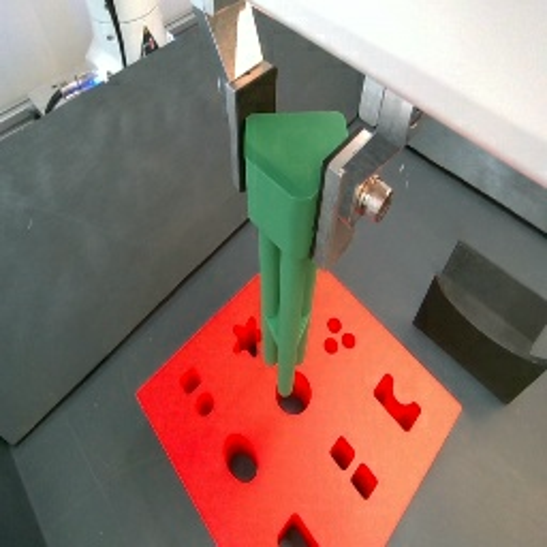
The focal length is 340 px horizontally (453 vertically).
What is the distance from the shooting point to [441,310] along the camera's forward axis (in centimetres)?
38.1

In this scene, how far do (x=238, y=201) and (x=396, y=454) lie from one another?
0.322m

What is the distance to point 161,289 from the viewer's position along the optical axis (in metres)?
0.441

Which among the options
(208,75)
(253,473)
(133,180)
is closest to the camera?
(253,473)

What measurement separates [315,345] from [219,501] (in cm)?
14.9

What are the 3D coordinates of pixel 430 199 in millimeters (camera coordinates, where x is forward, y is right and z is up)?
(530, 260, 91)

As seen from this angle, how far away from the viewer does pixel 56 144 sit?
297mm

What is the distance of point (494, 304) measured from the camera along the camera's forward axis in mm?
423

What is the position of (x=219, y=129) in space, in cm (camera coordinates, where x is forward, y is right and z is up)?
(44.4, -6.4, 14.6)

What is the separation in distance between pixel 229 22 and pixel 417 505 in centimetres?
36.2

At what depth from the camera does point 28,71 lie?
0.662 m

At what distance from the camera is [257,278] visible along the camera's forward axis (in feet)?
1.317

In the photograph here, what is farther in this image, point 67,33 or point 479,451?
point 67,33

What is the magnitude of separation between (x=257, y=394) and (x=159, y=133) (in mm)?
242

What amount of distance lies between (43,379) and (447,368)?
0.463 metres

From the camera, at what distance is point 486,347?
360 mm

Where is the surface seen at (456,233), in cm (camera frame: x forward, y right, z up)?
(49.6, 28.2, 4.7)

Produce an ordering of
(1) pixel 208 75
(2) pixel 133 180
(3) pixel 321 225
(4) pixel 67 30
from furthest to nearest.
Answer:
(4) pixel 67 30 → (1) pixel 208 75 → (2) pixel 133 180 → (3) pixel 321 225

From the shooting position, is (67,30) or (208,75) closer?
(208,75)

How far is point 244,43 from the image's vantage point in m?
0.129

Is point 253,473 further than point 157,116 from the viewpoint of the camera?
No

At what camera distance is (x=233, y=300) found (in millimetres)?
388

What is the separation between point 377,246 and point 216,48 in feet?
1.336
